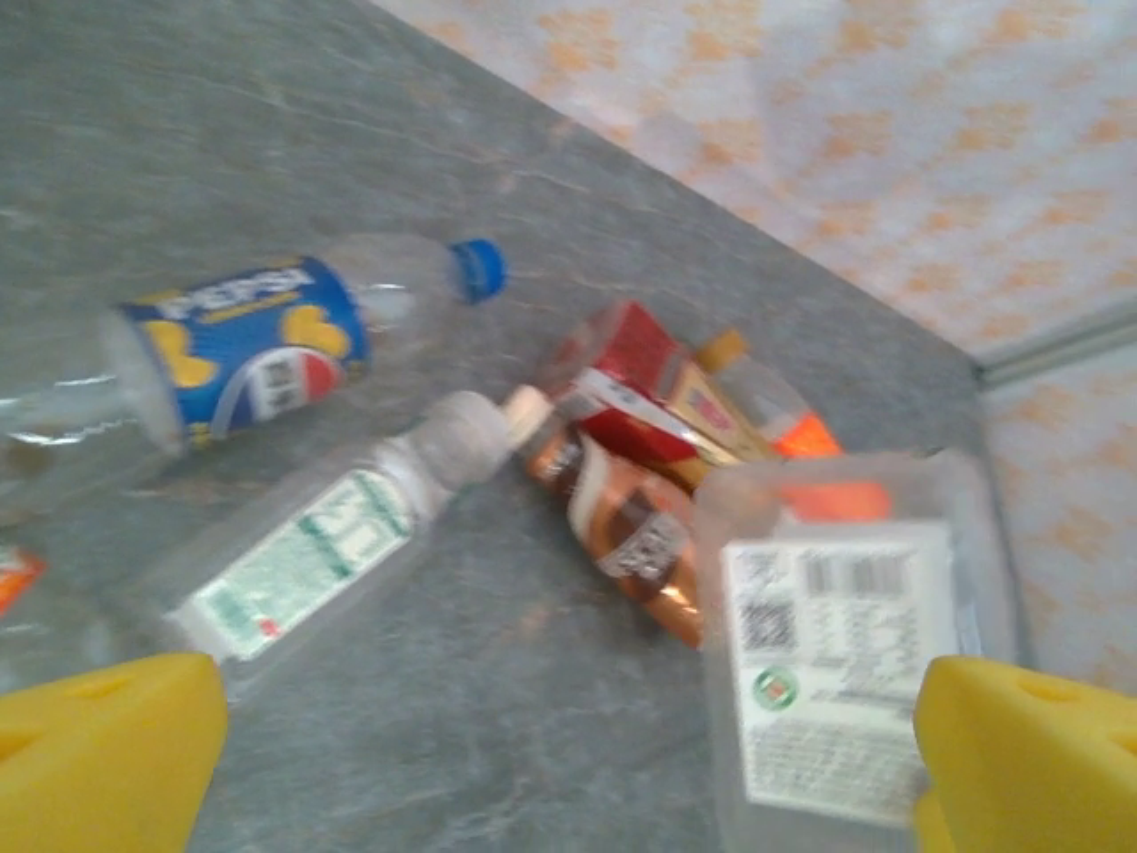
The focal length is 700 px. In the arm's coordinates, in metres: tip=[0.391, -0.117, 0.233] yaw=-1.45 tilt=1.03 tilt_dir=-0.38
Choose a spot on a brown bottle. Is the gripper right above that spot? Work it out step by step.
Brown bottle: pixel (622, 523)
Going straight down, the gripper lands at: (209, 710)
Gap right in the image ≈ 0.156 m
Gap up in the image ≈ 0.083 m
Image right, in the arm's axes = (cos(yaw), sin(yaw)) = (cos(-1.45), sin(-1.45)) = (0.121, -0.993)
Image up, in the arm's axes = (-sin(yaw), cos(yaw)) = (0.993, 0.121)
Move = gap right × image right + gap up × image up = 0.156 × (0.121, -0.993) + 0.083 × (0.993, 0.121) = (0.101, -0.145) m
New position = tip + move = (0.391, -0.117) + (0.101, -0.145) = (0.492, -0.262) m
Length of the move = √(0.101² + (-0.145)²) = 0.177 m
Lined up (within 0.02 m)? 0.177 ≥ 0.02, so no
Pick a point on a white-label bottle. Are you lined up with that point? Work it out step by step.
White-label bottle: pixel (311, 553)
Going straight down, the gripper lands at: (209, 710)
Gap right in the image ≈ 0.012 m
Gap up in the image ≈ 0.049 m
Image right, in the arm's axes = (cos(yaw), sin(yaw)) = (cos(-1.45), sin(-1.45)) = (0.121, -0.993)
Image up, in the arm's axes = (-sin(yaw), cos(yaw)) = (0.993, 0.121)
Move = gap right × image right + gap up × image up = 0.012 × (0.121, -0.993) + 0.049 × (0.993, 0.121) = (0.050, -0.006) m
New position = tip + move = (0.391, -0.117) + (0.050, -0.006) = (0.441, -0.123) m
Length of the move = √(0.050² + (-0.006)²) = 0.050 m
Lined up (within 0.02 m)? 0.050 ≥ 0.02, so no
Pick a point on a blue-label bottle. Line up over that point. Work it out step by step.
Blue-label bottle: pixel (251, 347)
Going straight down, the gripper lands at: (209, 710)
Gap right in the image ≈ -0.019 m (as if seen from straight overhead; perspective puts the point's pixel right of the landing spot)
Gap up in the image ≈ 0.119 m
Image right, in the arm's axes = (cos(yaw), sin(yaw)) = (cos(-1.45), sin(-1.45)) = (0.121, -0.993)
Image up, in the arm's axes = (-sin(yaw), cos(yaw)) = (0.993, 0.121)
Move = gap right × image right + gap up × image up = -0.019 × (0.121, -0.993) + 0.119 × (0.993, 0.121) = (0.116, 0.033) m
New position = tip + move = (0.391, -0.117) + (0.116, 0.033) = (0.507, -0.084) m
Length of the move = √(0.116² + 0.033²) = 0.121 m
Lined up before the move (within 0.02 m)? 0.121 ≥ 0.02, so no
